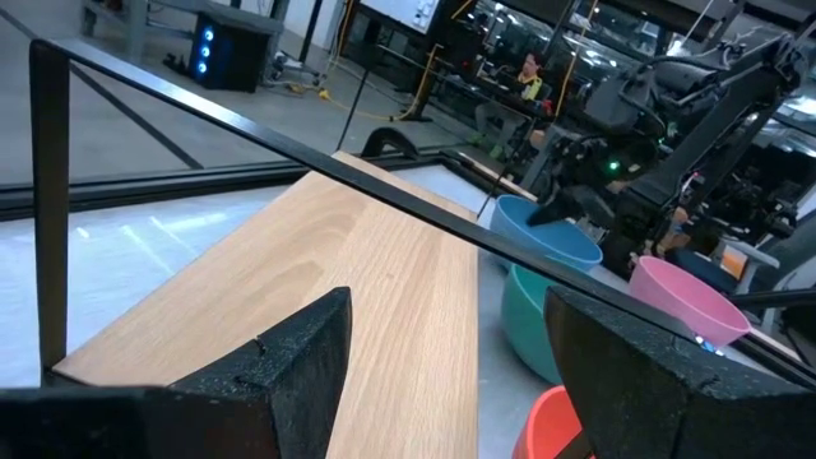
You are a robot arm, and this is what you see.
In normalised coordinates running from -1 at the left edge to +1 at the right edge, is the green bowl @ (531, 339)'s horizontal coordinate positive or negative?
Positive.

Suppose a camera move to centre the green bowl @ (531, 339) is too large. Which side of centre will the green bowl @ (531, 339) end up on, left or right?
Left.

